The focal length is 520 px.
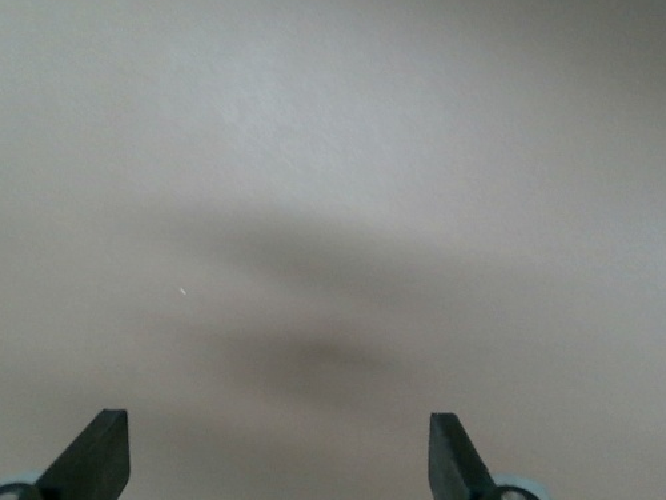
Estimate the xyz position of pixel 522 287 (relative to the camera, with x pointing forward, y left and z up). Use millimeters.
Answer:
(382, -138, -27)

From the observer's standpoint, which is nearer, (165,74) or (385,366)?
(165,74)

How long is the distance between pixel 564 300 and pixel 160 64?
0.34m

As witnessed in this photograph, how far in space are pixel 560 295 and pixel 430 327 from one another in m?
0.10

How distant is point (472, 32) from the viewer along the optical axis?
35.1 centimetres

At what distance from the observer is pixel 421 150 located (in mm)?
364

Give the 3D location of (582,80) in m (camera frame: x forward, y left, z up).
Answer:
(0.358, -0.173, 0.118)

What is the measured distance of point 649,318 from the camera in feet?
1.27

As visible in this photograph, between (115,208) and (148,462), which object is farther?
(148,462)

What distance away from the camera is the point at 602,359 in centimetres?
39.3

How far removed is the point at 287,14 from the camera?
34.6 centimetres

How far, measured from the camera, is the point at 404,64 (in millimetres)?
354

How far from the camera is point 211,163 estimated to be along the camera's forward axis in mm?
362

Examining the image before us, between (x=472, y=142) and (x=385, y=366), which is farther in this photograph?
(x=385, y=366)

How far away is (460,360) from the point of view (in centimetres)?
39.0

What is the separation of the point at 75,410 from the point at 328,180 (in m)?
0.26

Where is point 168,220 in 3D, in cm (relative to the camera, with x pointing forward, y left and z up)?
(36.8, 11.9, 2.1)

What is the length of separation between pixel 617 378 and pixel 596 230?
0.11 meters

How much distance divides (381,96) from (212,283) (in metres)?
0.18

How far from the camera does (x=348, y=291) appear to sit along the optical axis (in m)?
0.38

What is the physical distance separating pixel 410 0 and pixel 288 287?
0.713 feet
